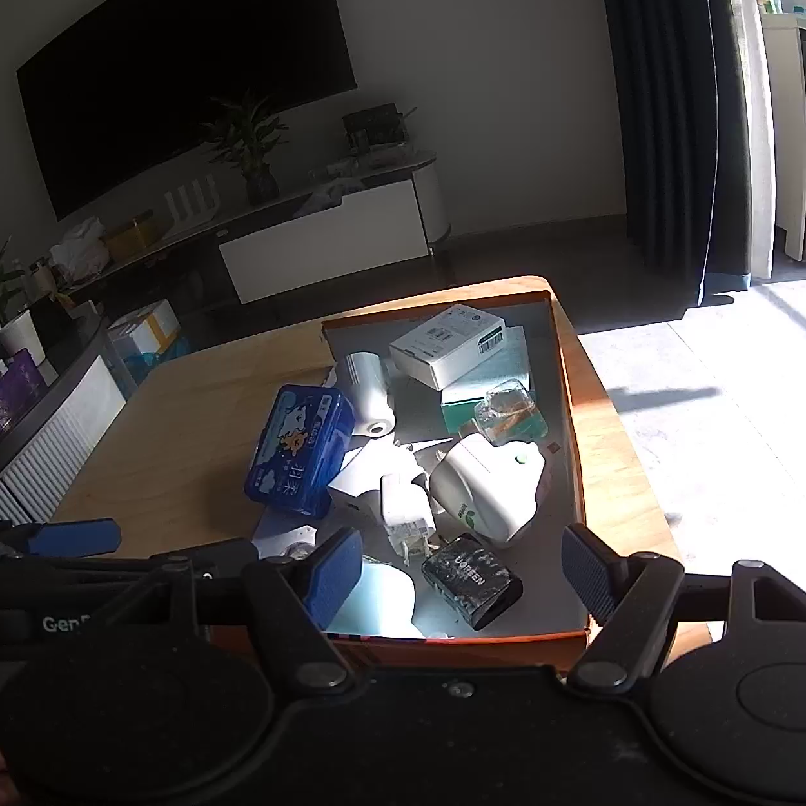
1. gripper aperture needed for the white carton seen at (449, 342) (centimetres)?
About 8.8 cm.
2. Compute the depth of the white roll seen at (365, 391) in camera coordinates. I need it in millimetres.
About 356 mm.
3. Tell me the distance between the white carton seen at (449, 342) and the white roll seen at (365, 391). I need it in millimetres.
About 73 mm.
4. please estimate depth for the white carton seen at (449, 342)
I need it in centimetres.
About 36.3 cm.
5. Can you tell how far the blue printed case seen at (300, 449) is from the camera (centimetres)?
About 32.1 cm.
